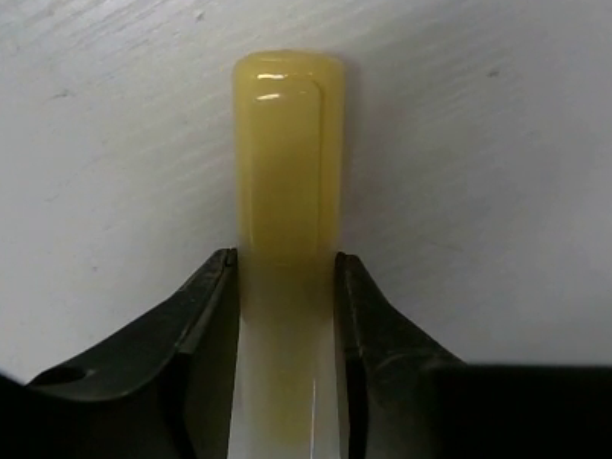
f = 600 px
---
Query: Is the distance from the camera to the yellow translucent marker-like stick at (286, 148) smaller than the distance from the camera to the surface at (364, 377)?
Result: No.
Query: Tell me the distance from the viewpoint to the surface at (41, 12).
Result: 13.5 cm.
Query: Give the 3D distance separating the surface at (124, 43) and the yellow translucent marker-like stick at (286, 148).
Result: 4.7 cm.
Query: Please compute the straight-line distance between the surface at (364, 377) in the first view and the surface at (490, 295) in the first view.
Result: 9.8 cm.
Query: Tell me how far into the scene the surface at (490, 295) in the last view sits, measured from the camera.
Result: 16.4 cm.
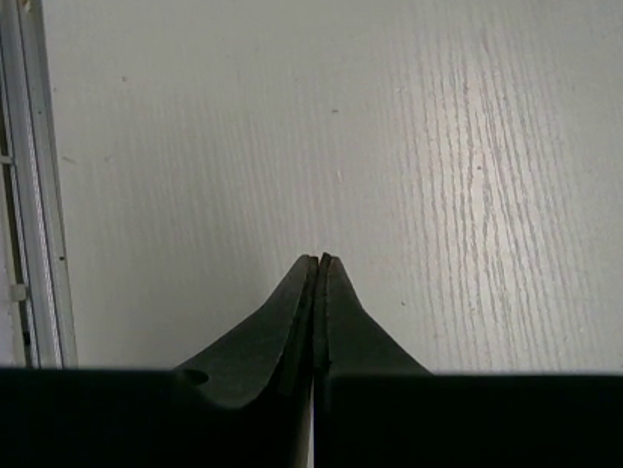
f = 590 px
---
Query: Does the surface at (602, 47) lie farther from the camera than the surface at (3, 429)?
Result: Yes.
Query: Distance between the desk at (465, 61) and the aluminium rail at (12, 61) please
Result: 21.6 cm.
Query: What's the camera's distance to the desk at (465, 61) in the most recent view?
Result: 27.0 cm.
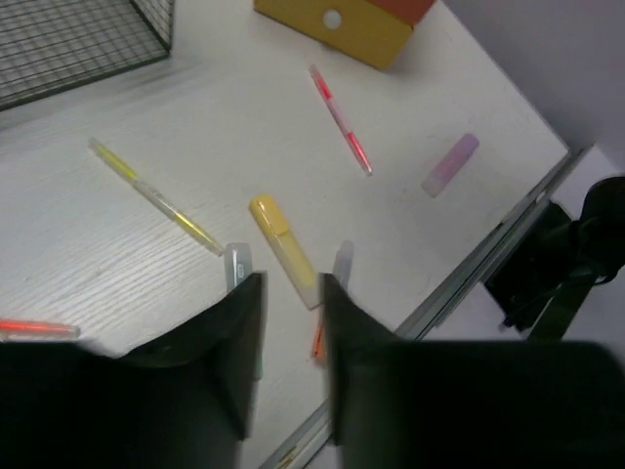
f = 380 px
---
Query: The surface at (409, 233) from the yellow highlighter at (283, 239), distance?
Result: 15.6 cm.
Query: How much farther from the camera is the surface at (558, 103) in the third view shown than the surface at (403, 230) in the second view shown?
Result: 35.9 cm.
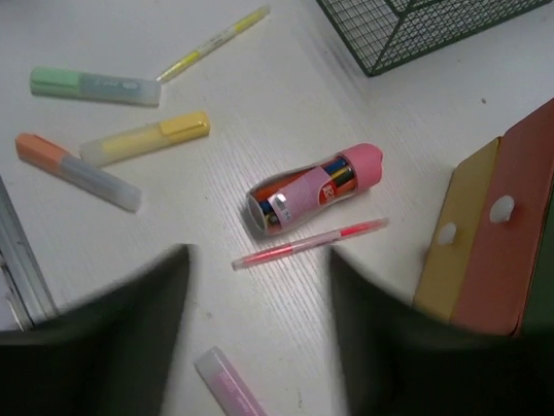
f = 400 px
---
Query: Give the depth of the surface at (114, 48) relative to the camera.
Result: 40.4 cm.
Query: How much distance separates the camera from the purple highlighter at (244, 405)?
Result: 32.1 cm.
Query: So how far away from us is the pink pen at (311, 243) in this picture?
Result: 37.1 cm.
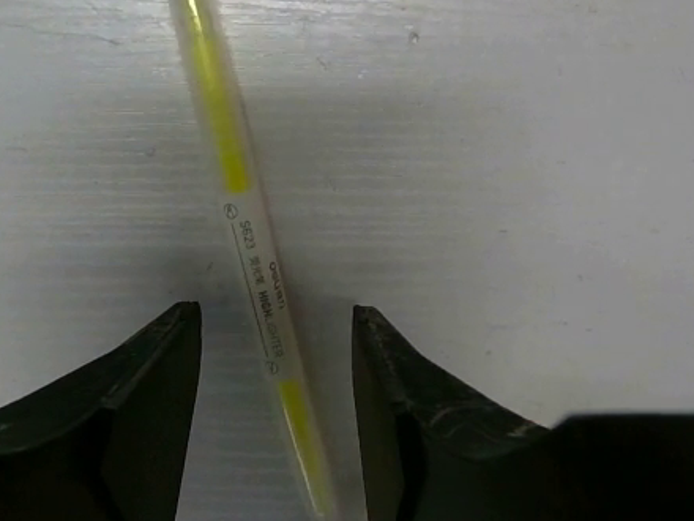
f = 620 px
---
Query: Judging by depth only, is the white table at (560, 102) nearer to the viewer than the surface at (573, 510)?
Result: No.
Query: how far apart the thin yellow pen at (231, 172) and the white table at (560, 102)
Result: 7.9 cm.
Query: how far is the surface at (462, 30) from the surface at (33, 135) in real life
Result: 9.9 cm.
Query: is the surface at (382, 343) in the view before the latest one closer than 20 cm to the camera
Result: Yes.
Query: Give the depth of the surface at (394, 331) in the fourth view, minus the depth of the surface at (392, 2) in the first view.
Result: -6.2 cm.
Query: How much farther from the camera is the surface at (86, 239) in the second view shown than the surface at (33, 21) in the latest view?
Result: 15.4 cm.
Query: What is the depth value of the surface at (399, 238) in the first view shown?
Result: 15.7 cm.
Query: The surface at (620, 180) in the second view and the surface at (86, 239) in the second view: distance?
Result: 24.9 cm.
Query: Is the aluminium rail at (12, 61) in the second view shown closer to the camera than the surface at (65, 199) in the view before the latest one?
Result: Yes.
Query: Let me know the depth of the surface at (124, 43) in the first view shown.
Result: 13.8 cm.
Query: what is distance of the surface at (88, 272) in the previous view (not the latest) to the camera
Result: 34.0 cm.
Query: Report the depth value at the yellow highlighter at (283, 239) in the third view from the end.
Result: 36.1 cm.
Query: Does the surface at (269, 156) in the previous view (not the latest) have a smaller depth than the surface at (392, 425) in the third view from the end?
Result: No.
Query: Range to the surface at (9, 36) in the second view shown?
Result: 28.6 cm.
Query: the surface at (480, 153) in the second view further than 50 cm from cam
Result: No.
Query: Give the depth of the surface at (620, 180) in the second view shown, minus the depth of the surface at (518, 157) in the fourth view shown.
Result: -4.3 cm.
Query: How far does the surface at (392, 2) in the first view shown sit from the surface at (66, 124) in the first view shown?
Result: 8.4 cm.
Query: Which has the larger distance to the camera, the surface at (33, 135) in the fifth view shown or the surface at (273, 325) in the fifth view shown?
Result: The surface at (273, 325) in the fifth view shown.
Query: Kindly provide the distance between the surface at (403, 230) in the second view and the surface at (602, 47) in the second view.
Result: 12.8 cm.
